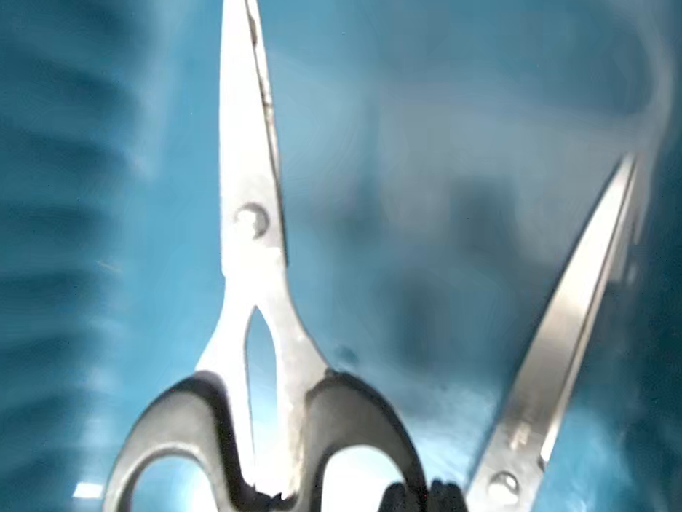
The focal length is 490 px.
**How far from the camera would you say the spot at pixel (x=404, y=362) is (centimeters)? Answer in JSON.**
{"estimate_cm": 12.6}

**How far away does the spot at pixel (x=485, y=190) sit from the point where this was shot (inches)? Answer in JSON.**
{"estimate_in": 4.5}

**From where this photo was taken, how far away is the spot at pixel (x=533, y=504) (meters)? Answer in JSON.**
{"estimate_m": 0.119}

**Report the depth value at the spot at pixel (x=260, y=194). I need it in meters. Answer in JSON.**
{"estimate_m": 0.098}

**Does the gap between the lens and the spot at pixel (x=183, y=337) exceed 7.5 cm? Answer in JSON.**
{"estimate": true}

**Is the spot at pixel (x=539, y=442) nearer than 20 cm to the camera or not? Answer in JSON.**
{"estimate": true}

